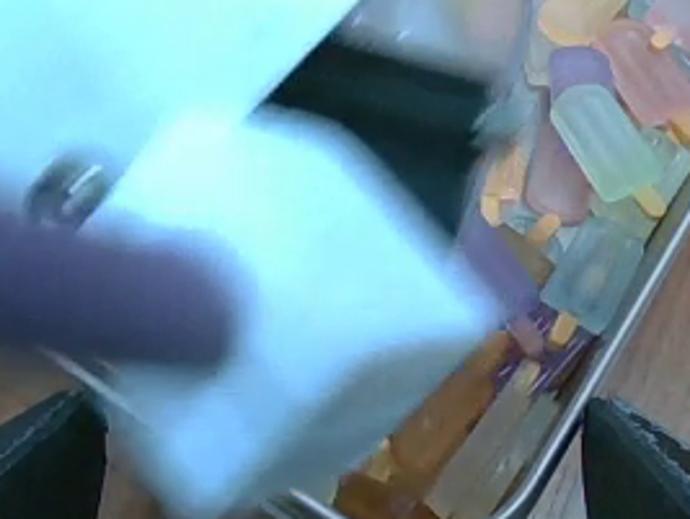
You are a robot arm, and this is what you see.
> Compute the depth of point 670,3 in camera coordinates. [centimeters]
Estimated at 23.7 centimeters.
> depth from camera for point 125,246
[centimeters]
Point 125,246 sits about 7.0 centimeters away.
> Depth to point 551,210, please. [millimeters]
That's 212 millimeters.
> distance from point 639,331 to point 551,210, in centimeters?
Best guess: 3.3 centimeters.
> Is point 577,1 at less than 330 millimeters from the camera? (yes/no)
yes
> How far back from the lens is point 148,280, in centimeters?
That's 7.0 centimeters.
